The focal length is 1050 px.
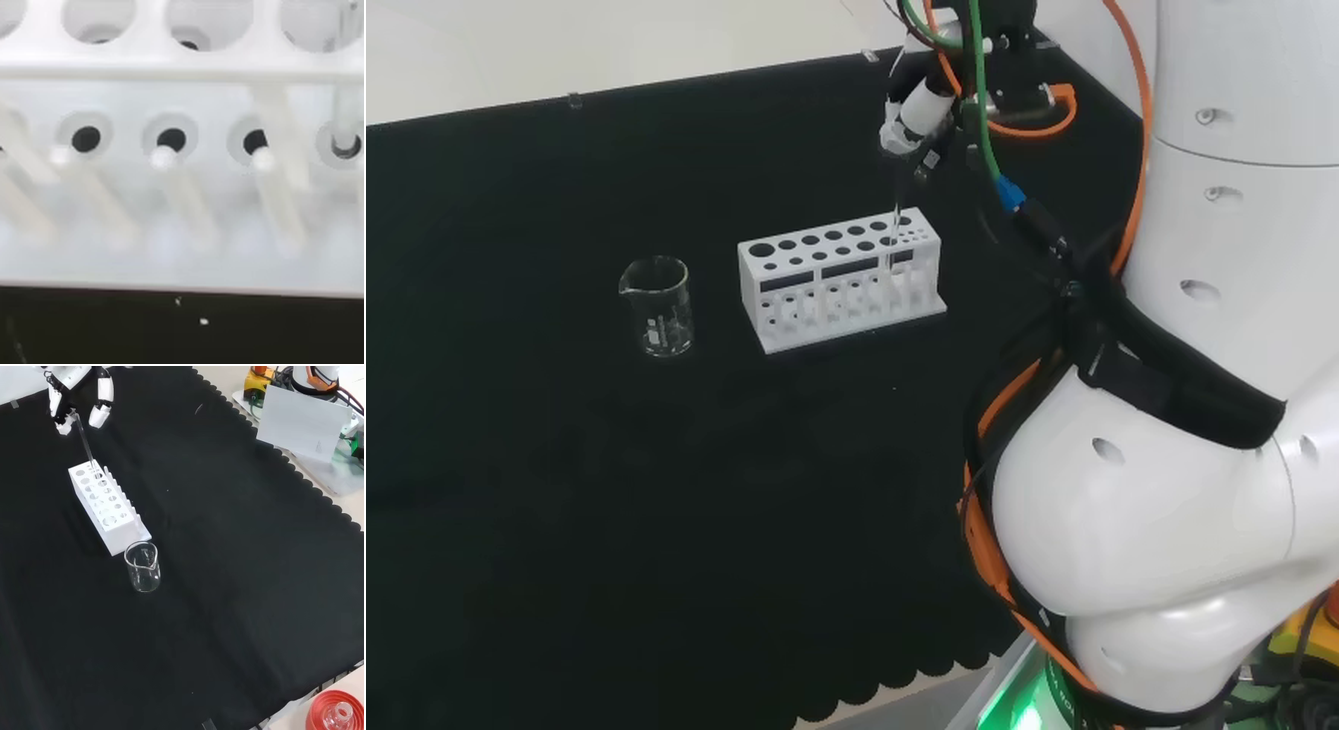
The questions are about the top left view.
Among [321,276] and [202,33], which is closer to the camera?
[321,276]

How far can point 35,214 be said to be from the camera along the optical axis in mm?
326

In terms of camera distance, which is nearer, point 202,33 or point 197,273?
point 197,273

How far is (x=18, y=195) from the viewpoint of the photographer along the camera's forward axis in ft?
1.03

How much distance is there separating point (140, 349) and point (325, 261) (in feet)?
0.20

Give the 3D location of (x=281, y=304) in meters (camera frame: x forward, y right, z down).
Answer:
(0.321, 0.030, 0.037)

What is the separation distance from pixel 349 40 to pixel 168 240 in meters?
0.11

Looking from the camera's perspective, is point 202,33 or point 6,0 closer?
point 6,0

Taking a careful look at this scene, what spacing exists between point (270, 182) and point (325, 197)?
0.06 meters

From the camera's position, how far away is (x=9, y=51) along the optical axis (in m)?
0.27

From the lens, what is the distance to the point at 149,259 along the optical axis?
33.1 cm

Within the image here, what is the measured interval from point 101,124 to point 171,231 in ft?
0.15

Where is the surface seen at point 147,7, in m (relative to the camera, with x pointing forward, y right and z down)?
(0.265, -0.009, -0.044)

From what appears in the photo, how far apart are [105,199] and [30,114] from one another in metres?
0.07

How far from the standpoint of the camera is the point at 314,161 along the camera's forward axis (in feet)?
1.08

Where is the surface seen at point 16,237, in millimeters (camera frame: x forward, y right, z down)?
(343, -51, 17)

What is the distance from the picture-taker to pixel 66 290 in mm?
338

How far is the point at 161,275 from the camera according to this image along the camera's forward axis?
329mm

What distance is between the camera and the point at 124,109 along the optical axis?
352mm

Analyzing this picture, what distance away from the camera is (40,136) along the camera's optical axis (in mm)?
356

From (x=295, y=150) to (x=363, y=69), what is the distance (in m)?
0.05
